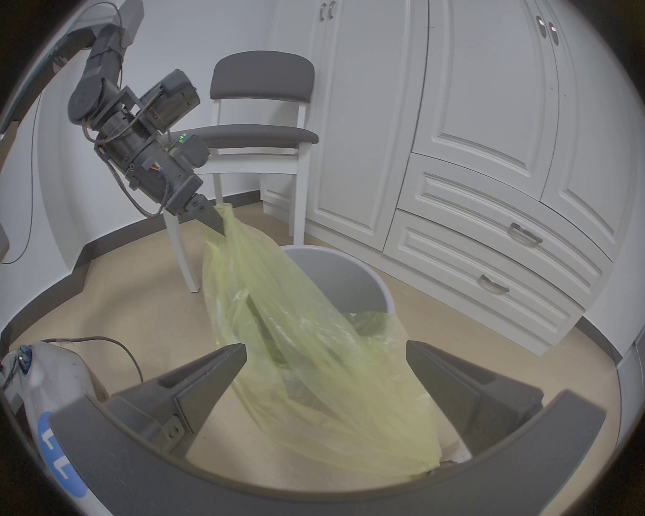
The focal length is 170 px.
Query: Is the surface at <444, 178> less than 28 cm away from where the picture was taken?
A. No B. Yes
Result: A.
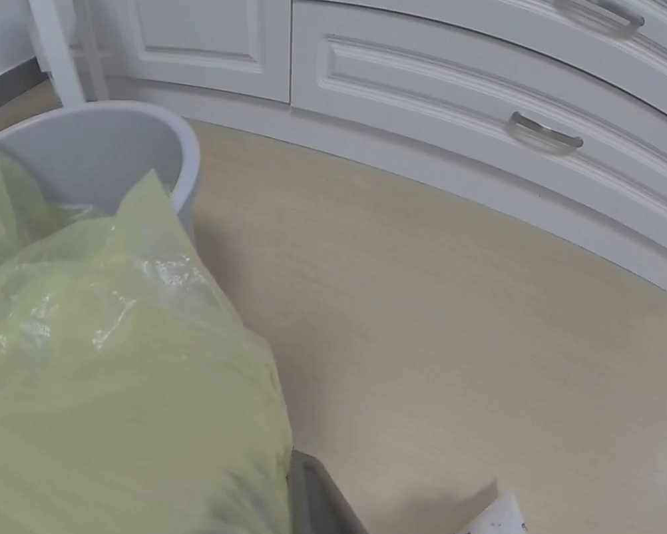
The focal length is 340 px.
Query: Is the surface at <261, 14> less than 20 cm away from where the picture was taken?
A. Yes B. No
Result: B.
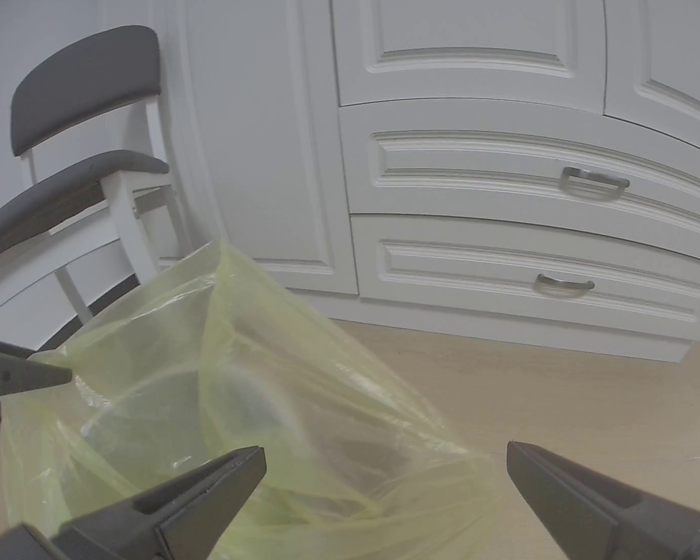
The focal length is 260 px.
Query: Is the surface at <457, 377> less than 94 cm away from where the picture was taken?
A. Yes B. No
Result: A.
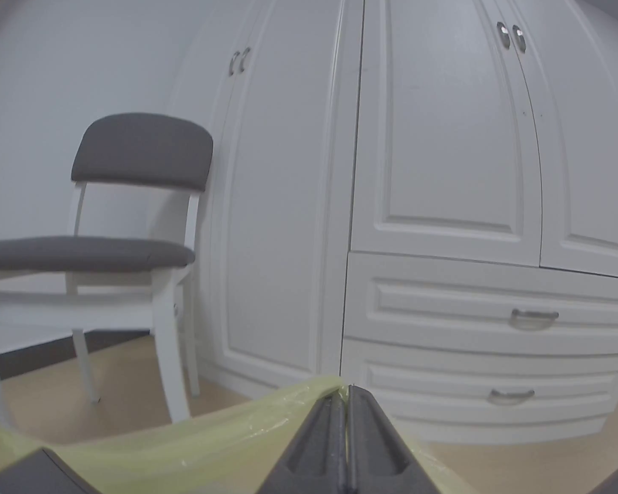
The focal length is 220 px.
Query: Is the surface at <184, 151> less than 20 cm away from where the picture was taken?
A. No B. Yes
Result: A.
